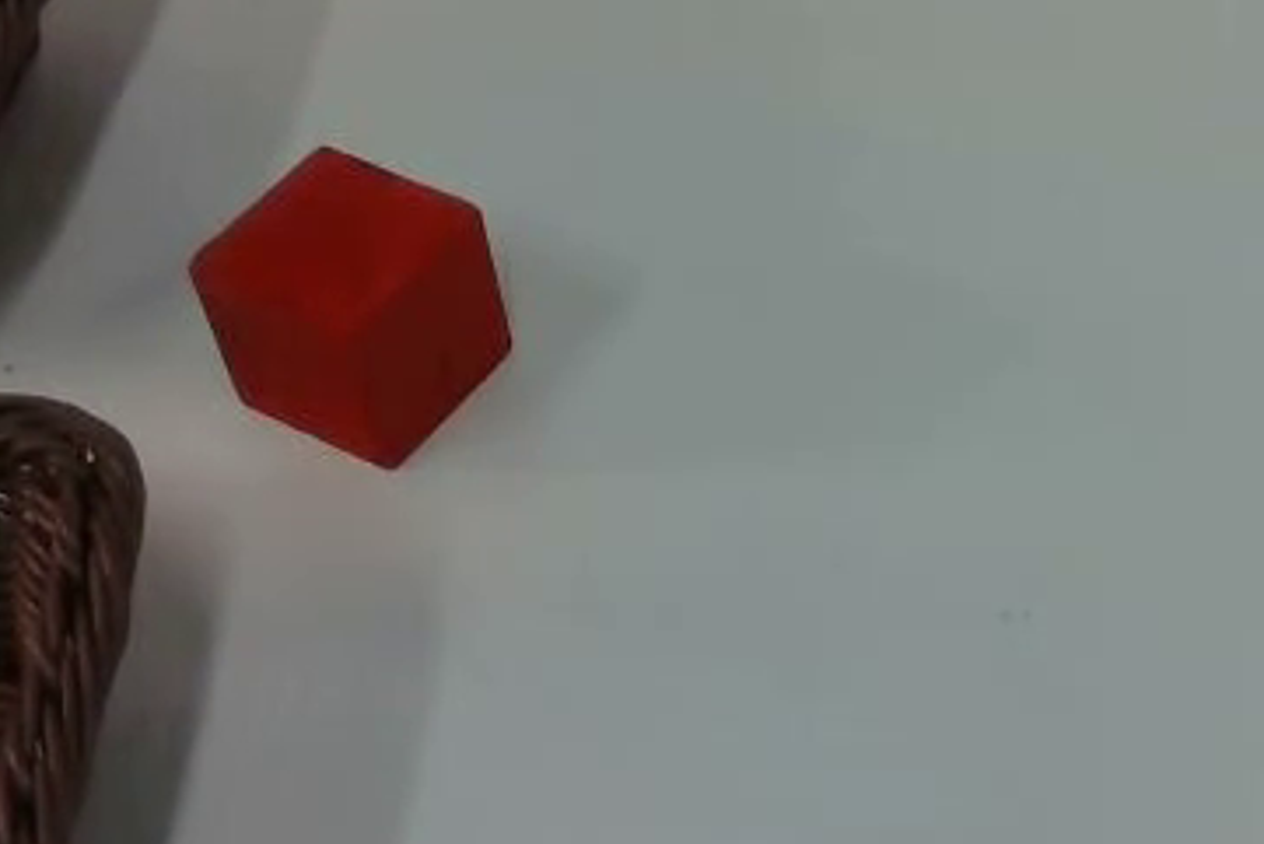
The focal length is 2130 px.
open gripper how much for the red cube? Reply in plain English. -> About 7.5cm, judging by the image.
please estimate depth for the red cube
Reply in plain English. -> Roughly 49.6cm from the viewpoint.
